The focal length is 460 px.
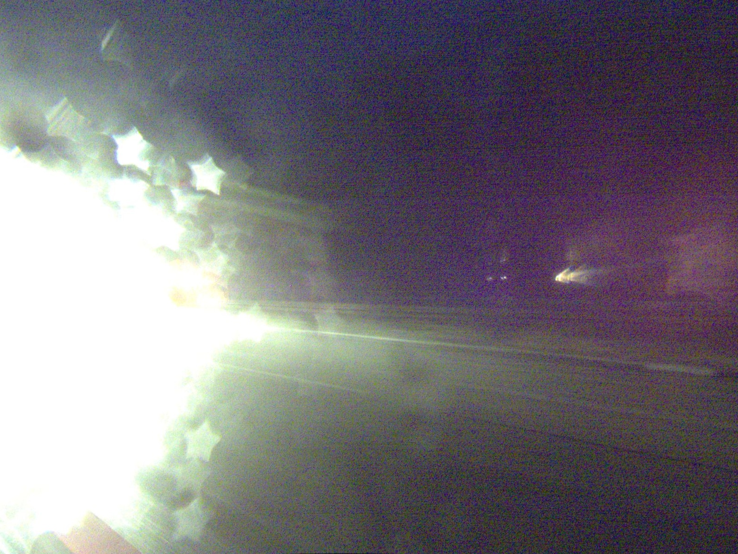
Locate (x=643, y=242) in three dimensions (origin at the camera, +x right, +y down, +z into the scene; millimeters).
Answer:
(17492, -2146, 30460)

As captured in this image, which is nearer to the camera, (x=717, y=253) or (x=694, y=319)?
(x=694, y=319)

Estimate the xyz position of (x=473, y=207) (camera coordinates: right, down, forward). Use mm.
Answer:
(7580, -4858, 33864)

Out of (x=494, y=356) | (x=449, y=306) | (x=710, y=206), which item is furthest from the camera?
(x=710, y=206)

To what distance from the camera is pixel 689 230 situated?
32.8m

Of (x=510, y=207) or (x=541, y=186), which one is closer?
(x=541, y=186)

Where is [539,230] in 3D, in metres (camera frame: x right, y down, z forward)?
(12.83, -3.40, 35.58)

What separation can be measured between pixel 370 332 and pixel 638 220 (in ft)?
84.8

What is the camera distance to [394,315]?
1189 centimetres

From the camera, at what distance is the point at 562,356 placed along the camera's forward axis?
881 cm

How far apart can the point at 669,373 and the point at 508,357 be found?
2669mm

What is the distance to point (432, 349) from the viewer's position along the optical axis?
10550 millimetres

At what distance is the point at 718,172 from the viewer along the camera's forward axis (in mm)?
32831

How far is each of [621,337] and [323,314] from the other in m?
8.33

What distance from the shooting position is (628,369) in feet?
26.7

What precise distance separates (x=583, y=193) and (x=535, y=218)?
183 inches

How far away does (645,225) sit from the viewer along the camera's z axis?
3004 cm

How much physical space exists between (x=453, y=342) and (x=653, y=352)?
12.0ft

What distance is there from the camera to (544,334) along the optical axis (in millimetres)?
9731

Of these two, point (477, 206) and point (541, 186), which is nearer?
point (541, 186)

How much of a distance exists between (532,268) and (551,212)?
3871 millimetres

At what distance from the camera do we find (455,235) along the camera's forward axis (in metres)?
42.6

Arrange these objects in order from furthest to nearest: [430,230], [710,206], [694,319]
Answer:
[430,230]
[710,206]
[694,319]
